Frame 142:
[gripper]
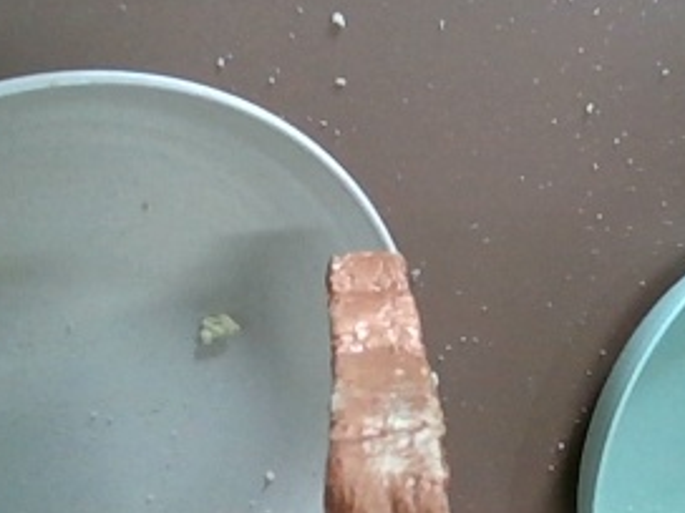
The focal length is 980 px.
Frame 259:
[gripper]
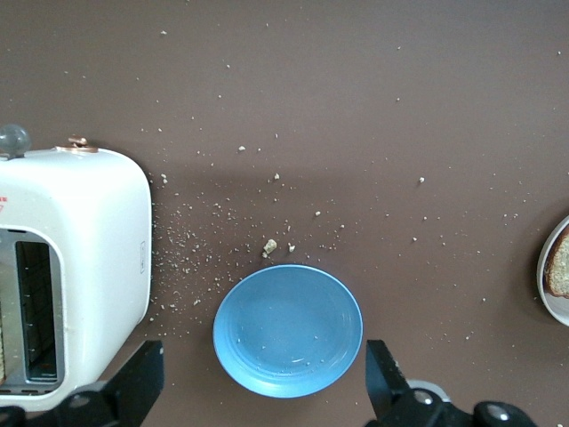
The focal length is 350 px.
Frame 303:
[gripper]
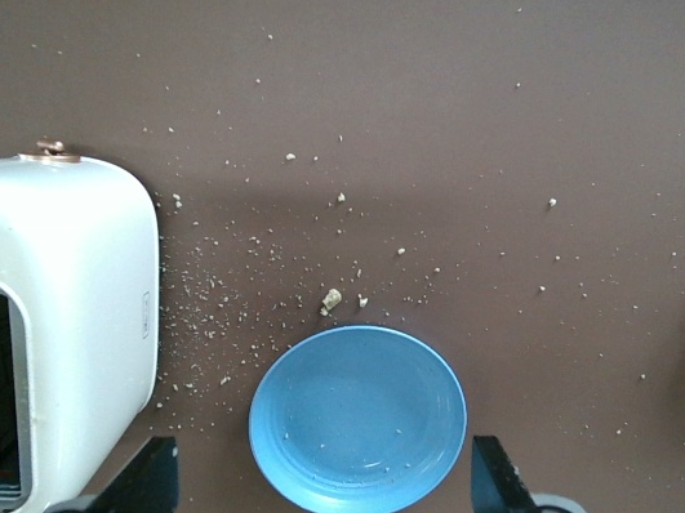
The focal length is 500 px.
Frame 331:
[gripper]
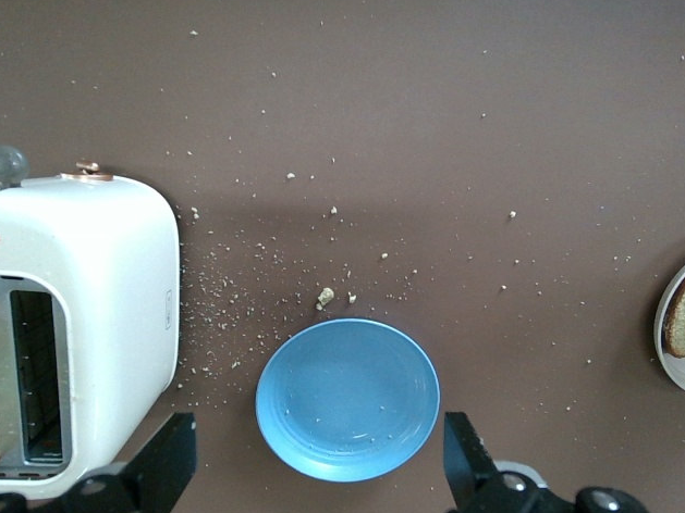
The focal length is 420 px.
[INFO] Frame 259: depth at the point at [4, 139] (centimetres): 25.9
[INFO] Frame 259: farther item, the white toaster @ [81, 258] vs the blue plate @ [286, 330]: blue plate
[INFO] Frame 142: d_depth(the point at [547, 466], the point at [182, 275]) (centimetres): 12.4
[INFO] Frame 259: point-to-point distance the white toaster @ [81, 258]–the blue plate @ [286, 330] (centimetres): 28.5
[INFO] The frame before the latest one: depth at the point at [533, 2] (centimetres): 39.4
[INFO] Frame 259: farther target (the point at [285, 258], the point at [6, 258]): point at [285, 258]
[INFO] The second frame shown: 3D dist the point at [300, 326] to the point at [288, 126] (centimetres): 26.6
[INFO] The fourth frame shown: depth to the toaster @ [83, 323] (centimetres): 27.0
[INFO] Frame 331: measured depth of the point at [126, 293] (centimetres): 30.1
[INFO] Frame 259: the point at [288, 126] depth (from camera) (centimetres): 41.3
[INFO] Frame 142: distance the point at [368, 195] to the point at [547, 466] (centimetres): 16.1
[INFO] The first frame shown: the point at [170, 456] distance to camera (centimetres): 29.2
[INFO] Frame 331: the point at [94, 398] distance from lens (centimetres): 28.3
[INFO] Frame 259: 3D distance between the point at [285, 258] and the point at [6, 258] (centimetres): 28.6
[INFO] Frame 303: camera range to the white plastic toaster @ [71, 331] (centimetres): 28.4
